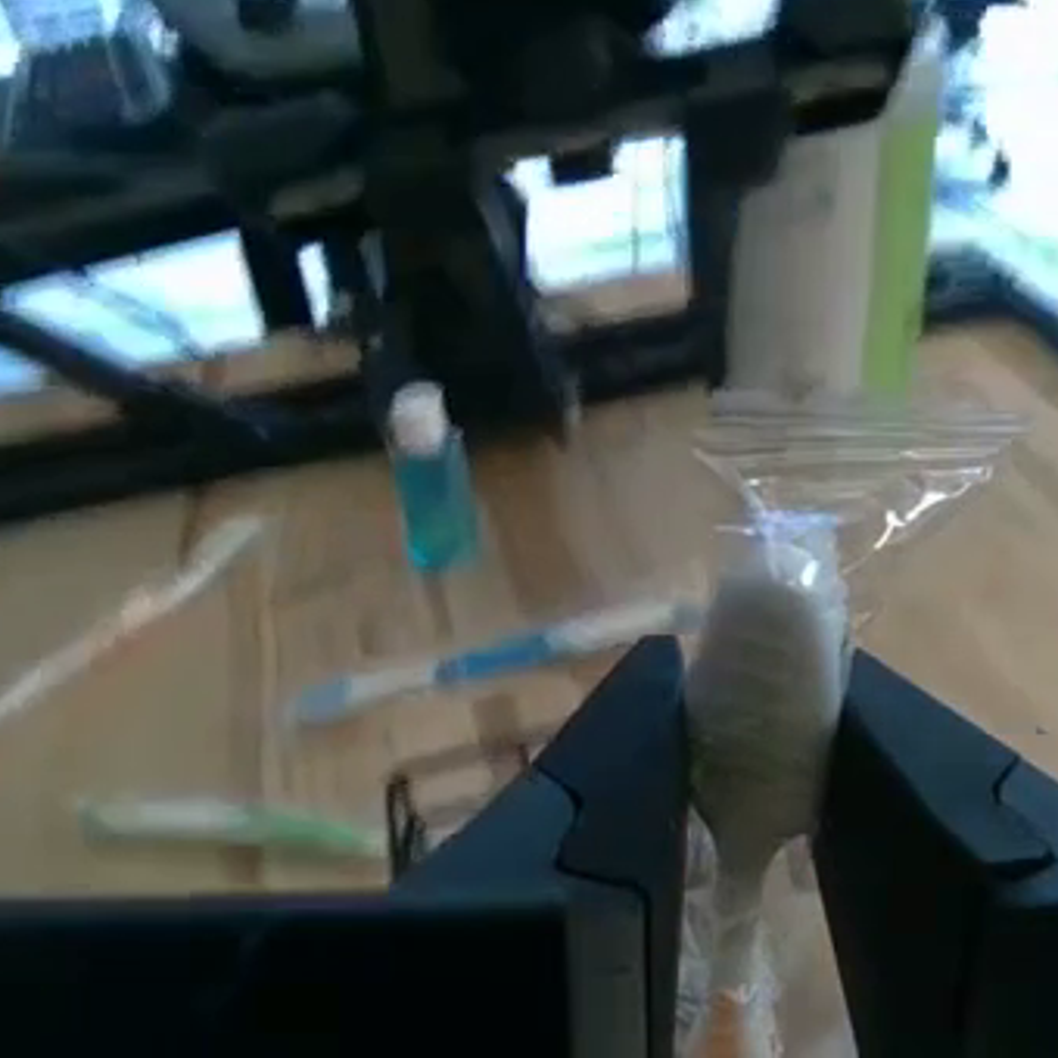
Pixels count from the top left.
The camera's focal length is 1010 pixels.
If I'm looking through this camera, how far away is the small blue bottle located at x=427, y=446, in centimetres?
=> 47.2
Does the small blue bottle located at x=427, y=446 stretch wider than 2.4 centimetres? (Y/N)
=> Y
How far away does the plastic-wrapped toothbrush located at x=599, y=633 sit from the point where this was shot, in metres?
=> 0.458
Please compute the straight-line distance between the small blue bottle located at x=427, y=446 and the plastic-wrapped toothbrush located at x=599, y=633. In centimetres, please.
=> 11.8
